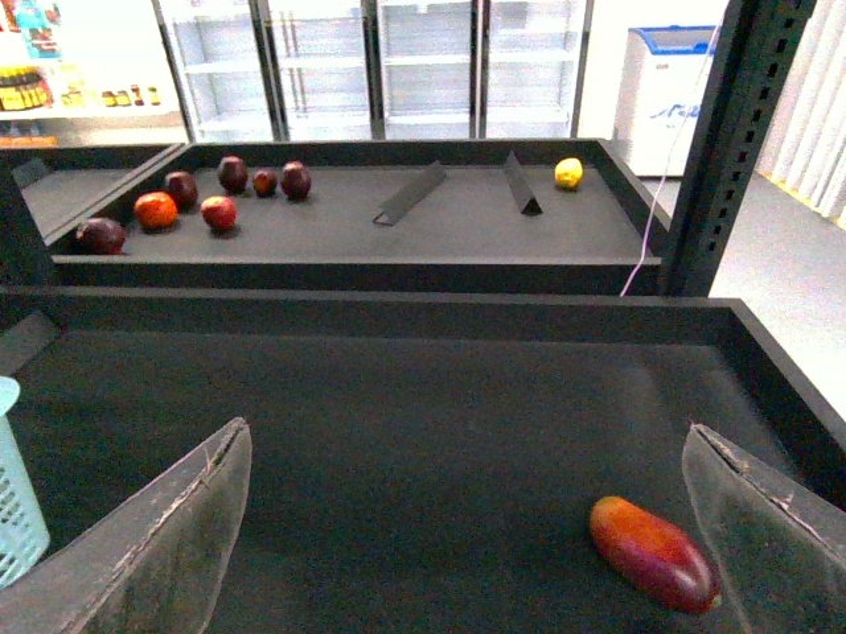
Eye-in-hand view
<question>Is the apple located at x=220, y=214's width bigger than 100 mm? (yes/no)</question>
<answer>No</answer>
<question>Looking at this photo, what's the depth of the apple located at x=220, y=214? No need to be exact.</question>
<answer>Looks like 115 cm.</answer>
